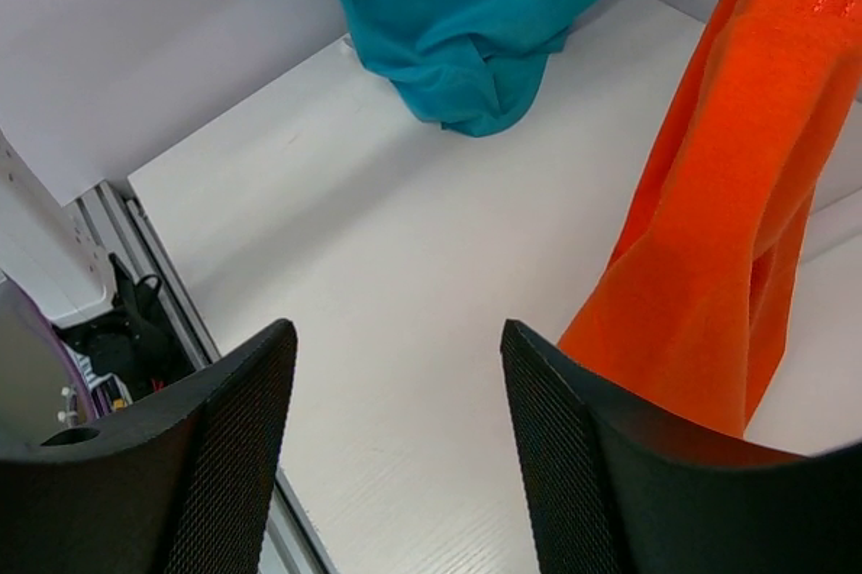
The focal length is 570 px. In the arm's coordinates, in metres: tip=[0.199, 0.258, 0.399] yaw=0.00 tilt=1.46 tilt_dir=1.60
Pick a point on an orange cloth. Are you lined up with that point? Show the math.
Orange cloth: at (714, 183)
Going straight down, the gripper lands at: (507, 526)
Error right in the image: about 0.099 m
Error up in the image: about 0.054 m
Image right, in the arm's axes = (cos(yaw), sin(yaw)) = (cos(0.00), sin(0.00)) = (1.000, 0.000)
Image up, in the arm's axes = (-sin(yaw), cos(yaw)) = (0.000, 1.000)
Move = error right * image right + error up * image up = 0.099 * (1.000, 0.000) + 0.054 * (0.000, 1.000) = (0.099, 0.054) m
Goal = tip + move = (0.199, 0.258) + (0.099, 0.054) = (0.298, 0.312) m
Distance to move = sqrt(0.099^2 + 0.054^2) = 0.113 m
Lined up (within 0.02 m)? 0.113 >= 0.02, so no
